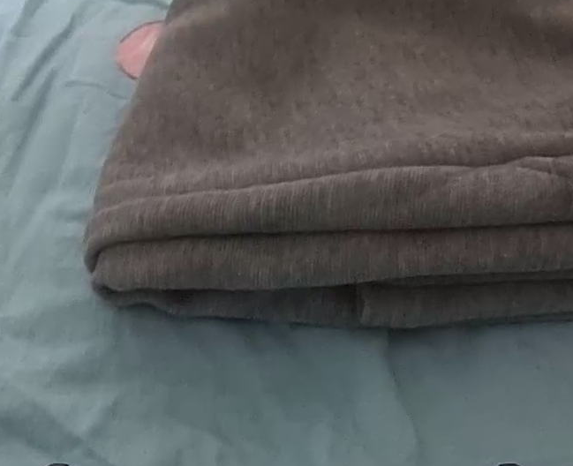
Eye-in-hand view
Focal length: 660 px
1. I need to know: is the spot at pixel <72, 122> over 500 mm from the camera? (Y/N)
N
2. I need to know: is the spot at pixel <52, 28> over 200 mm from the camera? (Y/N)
Y
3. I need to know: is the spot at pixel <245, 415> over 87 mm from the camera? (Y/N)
Y
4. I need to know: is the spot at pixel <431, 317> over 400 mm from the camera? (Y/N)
N
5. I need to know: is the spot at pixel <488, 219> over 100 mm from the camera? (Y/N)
Y
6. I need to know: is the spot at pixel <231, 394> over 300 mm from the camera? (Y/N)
N
